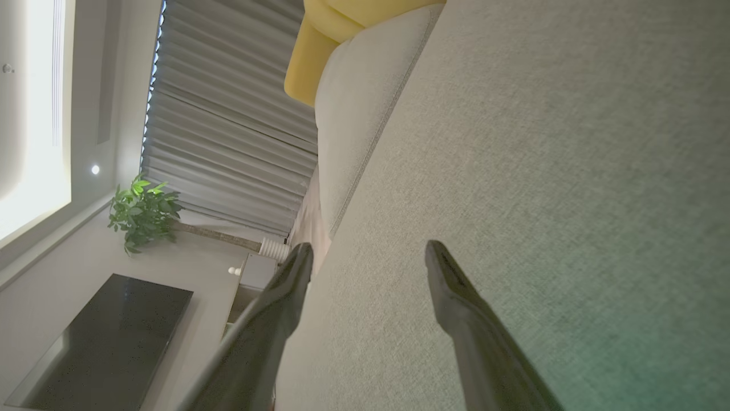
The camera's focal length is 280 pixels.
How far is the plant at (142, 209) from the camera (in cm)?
307.1
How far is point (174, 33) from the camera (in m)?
2.960
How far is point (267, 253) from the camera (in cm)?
353.7
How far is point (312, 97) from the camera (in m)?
2.718
